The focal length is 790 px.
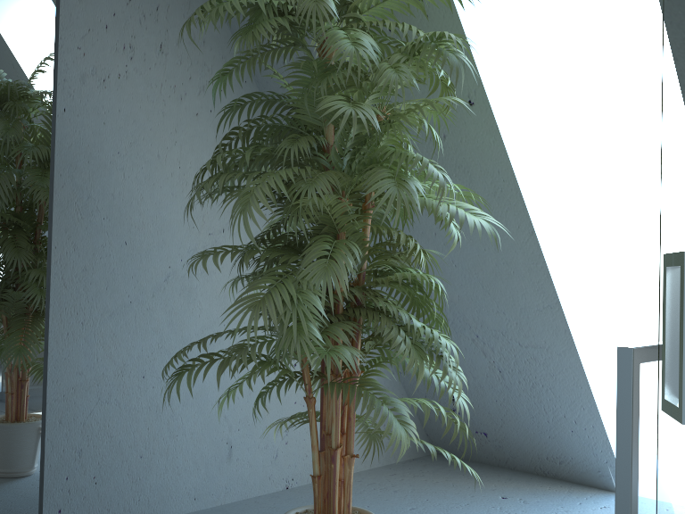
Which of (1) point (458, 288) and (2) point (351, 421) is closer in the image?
(2) point (351, 421)

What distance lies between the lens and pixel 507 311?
11.1 feet

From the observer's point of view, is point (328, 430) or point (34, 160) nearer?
point (328, 430)

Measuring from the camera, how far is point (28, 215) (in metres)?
2.77

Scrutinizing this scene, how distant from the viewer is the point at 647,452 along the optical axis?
3763mm

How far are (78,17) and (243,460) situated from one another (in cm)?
190

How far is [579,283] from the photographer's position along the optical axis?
3270 mm

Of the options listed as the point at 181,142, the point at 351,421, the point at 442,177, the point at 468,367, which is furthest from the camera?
the point at 468,367

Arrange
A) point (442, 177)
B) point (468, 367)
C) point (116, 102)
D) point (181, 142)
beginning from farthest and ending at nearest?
point (468, 367), point (181, 142), point (116, 102), point (442, 177)

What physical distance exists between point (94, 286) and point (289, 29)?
1.32 metres

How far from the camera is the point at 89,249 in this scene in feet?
9.58

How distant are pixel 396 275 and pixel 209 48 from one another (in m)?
1.54

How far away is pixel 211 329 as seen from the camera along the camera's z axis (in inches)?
130

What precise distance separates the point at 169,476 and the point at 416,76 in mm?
1881

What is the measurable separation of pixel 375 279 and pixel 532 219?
97 centimetres

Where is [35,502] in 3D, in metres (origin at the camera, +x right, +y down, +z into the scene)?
(-1.07, 0.86, 2.79)

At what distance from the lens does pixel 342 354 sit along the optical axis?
2.01 meters

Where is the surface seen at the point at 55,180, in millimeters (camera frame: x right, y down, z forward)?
(-1012, -269, 2826)

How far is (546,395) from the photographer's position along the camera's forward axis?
3544mm

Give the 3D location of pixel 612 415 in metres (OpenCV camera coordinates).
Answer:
(1.20, 0.71, 3.49)

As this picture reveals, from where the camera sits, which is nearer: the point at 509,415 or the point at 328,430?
the point at 328,430

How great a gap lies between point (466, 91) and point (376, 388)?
1201mm

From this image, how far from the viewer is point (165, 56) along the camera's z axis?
3146mm
